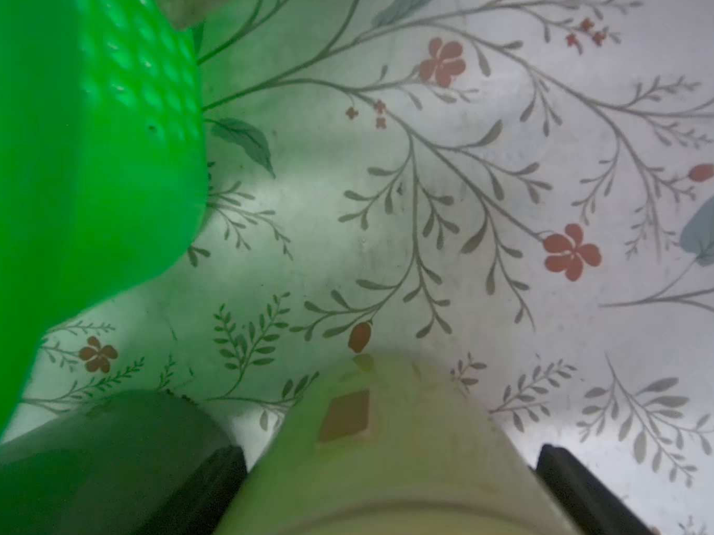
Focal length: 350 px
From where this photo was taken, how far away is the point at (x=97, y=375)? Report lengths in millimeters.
The point at (x=97, y=375) sits about 148 millimeters away.
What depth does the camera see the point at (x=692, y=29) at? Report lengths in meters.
Somewhere near 0.106 meters.
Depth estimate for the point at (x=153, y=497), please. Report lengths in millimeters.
That's 106 millimeters.
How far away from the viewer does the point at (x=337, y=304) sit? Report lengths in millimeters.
The point at (x=337, y=304) sits about 131 millimeters away.
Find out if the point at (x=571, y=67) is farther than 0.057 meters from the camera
Yes
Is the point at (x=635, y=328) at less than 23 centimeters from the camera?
Yes
